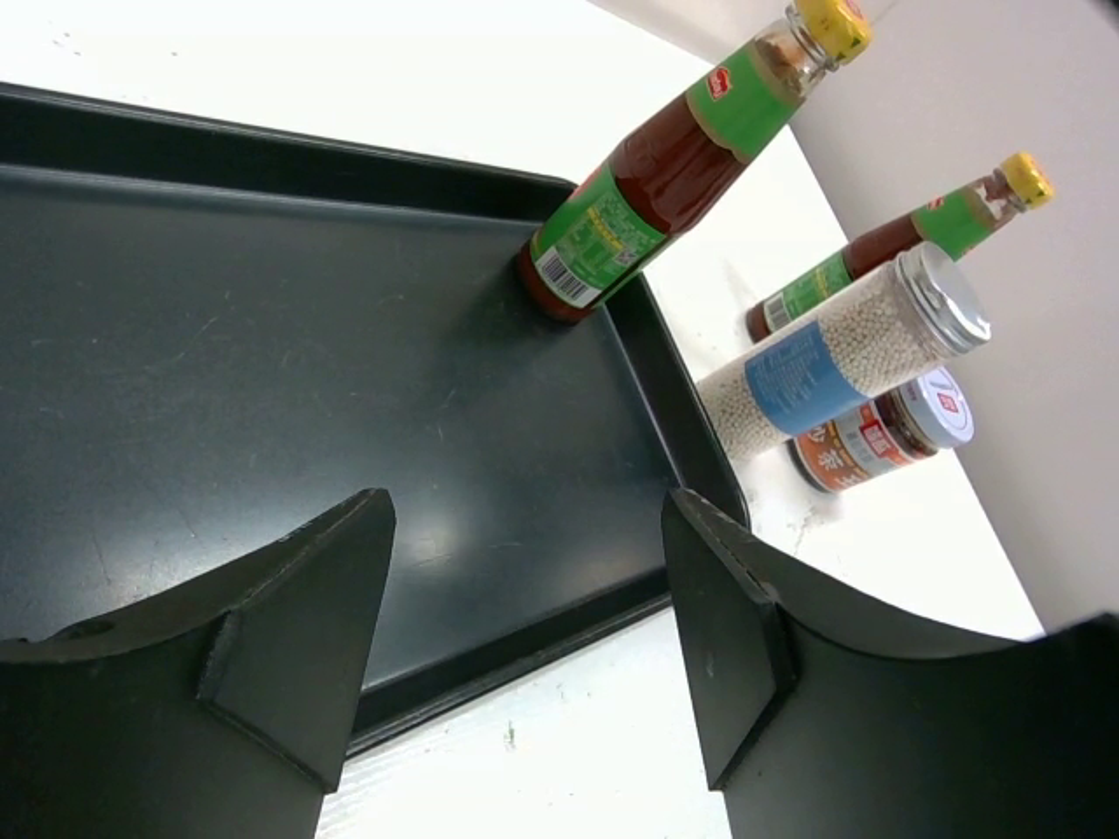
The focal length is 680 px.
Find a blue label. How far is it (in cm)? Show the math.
Position in the image: (798, 385)
Edge pixels: (776, 345), (825, 421)
Size in pixels = √((825 − 776)² + (421 − 345)²) = 90 px
Actual size ≈ 5.0 cm
Distance from the camera = focal length × actual size ÷ size in pixels = 680 × 5.0 ÷ 90 = 37.8 cm
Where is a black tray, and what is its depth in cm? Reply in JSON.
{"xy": [263, 324], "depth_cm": 26.9}
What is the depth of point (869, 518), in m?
0.490
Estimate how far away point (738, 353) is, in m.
0.477
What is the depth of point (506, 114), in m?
0.433
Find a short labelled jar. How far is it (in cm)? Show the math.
Position in the image: (918, 420)
Edge pixels: (803, 470), (965, 400)
Size in pixels = √((965 − 803)² + (470 − 400)²) = 176 px
Actual size ≈ 10.6 cm
Distance from the camera = focal length × actual size ÷ size in pixels = 680 × 10.6 ÷ 176 = 41.0 cm
